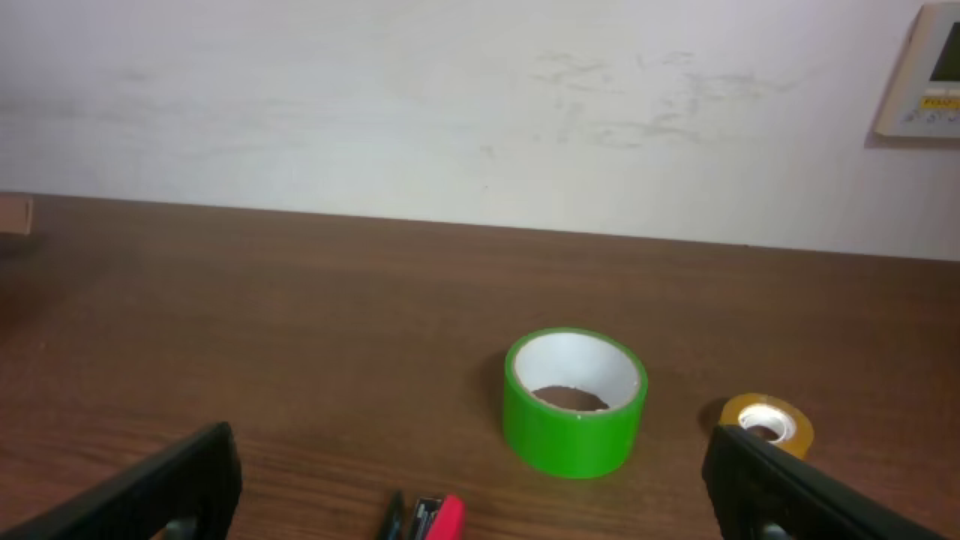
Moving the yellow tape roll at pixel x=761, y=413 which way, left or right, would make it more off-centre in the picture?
right
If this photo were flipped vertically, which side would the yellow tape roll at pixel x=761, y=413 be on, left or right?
right
